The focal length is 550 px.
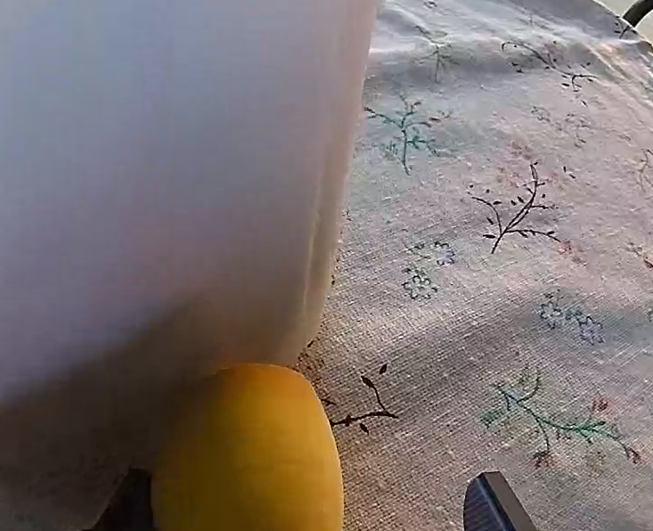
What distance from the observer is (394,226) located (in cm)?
17.3

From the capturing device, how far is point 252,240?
8.1cm

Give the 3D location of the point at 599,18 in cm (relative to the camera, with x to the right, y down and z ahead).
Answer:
(16.5, -15.6, 28.3)

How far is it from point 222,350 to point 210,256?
3.0cm

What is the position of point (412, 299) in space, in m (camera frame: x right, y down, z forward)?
(0.025, 0.010, 0.157)

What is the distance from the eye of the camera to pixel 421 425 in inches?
5.39

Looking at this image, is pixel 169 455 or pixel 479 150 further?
pixel 479 150

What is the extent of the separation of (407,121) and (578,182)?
70 millimetres

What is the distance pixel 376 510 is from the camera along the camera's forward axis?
0.123 metres

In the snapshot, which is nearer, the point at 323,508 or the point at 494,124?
the point at 323,508

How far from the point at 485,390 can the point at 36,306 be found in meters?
0.119

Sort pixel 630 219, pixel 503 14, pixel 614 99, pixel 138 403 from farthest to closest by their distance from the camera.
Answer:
pixel 503 14
pixel 614 99
pixel 630 219
pixel 138 403

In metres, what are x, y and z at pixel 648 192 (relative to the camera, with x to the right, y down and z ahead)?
(0.134, -0.034, 0.201)

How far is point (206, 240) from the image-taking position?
0.073 metres

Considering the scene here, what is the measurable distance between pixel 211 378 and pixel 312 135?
0.171ft

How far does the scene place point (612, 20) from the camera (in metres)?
0.284

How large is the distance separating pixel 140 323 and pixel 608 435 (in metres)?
0.133

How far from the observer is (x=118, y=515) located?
90 mm

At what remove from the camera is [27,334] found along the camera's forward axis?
0.062 metres

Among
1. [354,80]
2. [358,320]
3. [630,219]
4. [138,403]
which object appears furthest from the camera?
[630,219]

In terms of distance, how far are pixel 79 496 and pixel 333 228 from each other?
0.088m

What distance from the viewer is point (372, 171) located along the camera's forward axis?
18.5cm

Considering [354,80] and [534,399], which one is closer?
[354,80]
